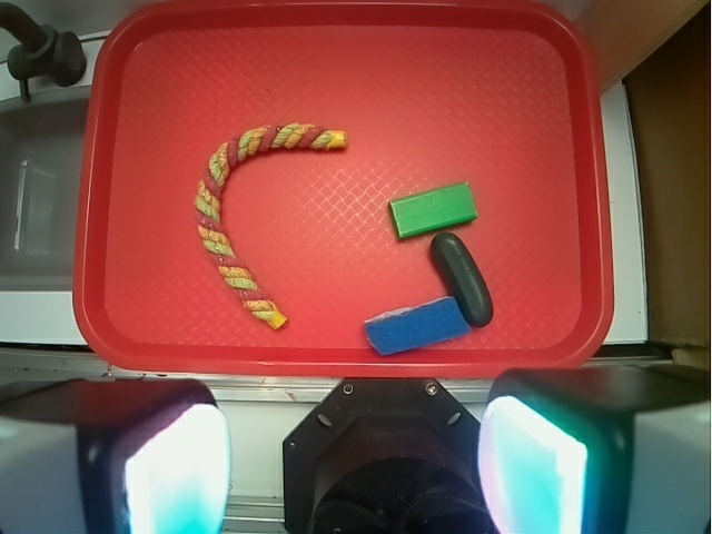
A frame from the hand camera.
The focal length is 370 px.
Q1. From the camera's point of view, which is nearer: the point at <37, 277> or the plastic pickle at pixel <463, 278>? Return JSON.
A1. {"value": "plastic pickle at pixel <463, 278>"}

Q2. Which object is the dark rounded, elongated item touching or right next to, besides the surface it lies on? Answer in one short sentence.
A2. It is right next to the blue sponge-like block.

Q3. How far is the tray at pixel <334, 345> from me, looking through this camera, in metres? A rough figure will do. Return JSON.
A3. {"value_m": 0.28}

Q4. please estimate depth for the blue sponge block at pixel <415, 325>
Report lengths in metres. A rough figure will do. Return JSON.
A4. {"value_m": 0.26}

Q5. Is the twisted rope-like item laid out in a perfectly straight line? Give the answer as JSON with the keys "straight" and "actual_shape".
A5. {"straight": false, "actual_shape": "curved, like a letter C"}

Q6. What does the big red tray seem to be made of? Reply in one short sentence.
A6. It seems to be made of plastic.

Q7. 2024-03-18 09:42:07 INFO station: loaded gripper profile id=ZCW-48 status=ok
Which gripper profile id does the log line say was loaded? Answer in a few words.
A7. ZCW-48

